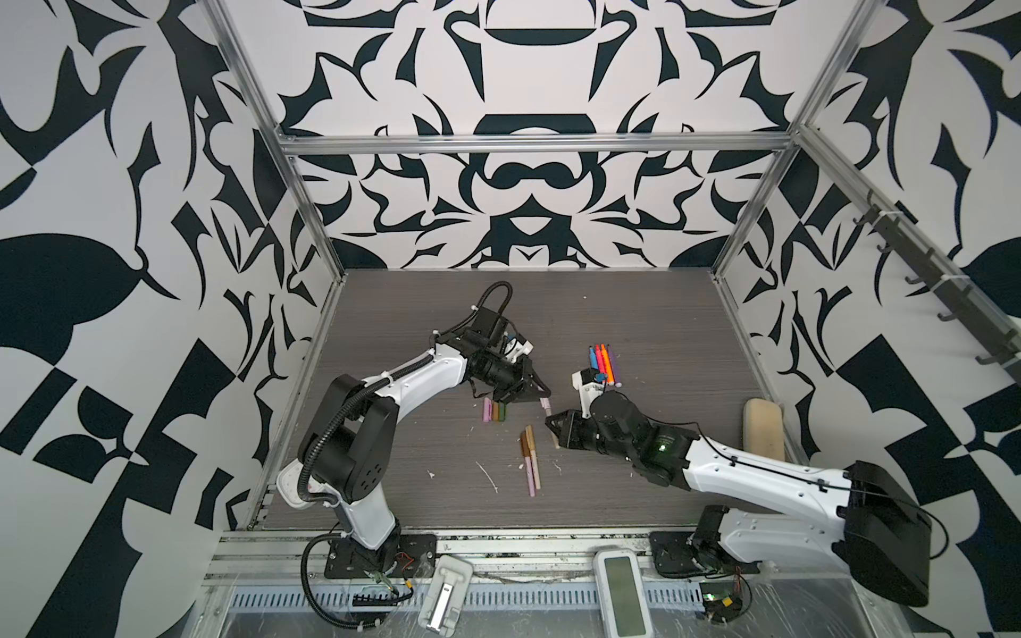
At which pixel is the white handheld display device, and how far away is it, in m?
(623, 600), 0.670 m
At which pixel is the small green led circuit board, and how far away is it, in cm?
(721, 598), 71.5 cm
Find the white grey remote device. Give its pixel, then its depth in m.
(444, 601), 0.687 m
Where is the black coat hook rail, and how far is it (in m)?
(960, 300), 0.557 m
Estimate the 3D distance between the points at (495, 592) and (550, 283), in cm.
82.4
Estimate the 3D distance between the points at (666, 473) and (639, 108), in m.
0.765
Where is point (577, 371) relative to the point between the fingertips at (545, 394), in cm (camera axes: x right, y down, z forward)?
5.3, -5.9, -7.6
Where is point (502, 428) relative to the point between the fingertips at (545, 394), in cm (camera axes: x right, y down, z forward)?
-9.1, 9.3, 7.8
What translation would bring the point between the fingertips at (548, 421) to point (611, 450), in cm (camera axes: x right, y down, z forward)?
8.9, 0.7, -14.3
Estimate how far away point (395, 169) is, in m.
1.015
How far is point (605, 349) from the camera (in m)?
1.041
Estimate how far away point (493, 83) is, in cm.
86.4
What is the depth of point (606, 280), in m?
1.261
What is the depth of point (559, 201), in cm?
109.9
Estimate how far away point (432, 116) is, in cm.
91.6
